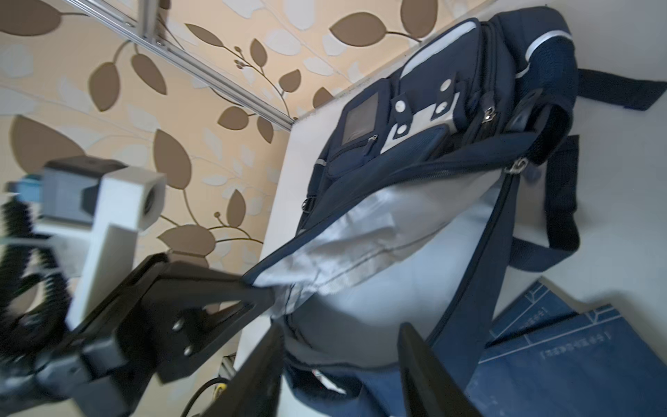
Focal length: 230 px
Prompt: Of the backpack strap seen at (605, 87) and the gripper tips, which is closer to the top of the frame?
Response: the backpack strap seen at (605, 87)

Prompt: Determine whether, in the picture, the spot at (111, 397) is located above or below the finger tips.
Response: below

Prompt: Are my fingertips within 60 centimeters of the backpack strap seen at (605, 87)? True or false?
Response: true

